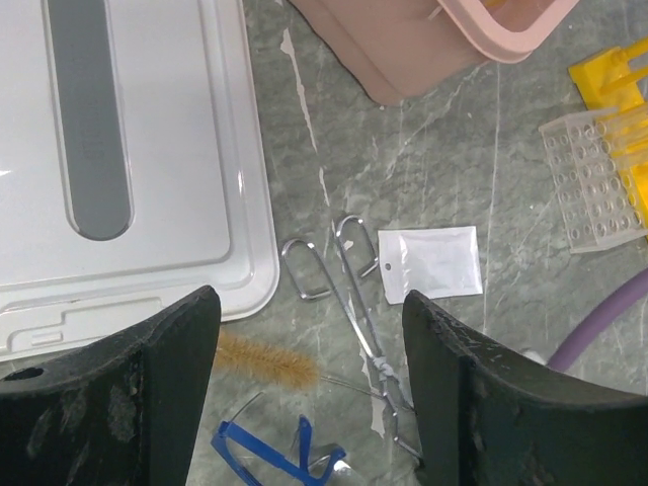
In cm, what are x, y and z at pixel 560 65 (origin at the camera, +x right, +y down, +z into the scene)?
(25.2, -18.9, 46.0)

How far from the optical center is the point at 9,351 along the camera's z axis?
243 mm

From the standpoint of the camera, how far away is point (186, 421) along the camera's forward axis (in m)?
0.12

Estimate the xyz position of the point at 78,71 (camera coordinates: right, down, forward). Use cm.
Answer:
(-15.2, -10.6, 27.0)

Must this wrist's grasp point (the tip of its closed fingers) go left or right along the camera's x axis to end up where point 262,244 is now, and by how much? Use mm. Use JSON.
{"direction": "left", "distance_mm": 38}

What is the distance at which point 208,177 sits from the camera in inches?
11.59

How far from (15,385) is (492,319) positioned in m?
0.38

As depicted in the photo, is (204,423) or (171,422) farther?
(204,423)

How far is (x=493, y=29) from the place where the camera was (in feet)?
0.75

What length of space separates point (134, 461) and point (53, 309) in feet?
0.68

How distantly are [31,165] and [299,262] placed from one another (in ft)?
0.59

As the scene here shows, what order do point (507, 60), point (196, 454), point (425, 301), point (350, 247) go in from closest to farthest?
1. point (425, 301)
2. point (507, 60)
3. point (196, 454)
4. point (350, 247)

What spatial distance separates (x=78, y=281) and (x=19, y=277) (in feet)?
0.10

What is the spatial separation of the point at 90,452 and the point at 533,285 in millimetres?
416

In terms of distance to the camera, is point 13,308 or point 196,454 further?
point 196,454

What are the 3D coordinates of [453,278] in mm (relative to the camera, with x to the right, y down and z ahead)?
(110, 31, 372)

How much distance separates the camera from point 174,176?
286mm

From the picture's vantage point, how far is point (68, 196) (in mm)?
261

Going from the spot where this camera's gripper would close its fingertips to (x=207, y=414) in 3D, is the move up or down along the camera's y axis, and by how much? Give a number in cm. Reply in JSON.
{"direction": "down", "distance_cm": 9.6}

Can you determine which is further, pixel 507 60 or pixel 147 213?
pixel 147 213

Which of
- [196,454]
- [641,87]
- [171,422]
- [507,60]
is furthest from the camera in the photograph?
[641,87]

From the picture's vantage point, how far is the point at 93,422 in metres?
0.07

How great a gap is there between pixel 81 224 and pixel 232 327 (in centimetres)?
11.5

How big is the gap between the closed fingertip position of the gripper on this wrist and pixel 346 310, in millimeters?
192

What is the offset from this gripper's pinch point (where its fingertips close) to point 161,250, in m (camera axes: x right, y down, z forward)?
(-0.098, -0.014, 0.129)

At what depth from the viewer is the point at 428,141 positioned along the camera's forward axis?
38.4cm

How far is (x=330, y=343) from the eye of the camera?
32.9 cm
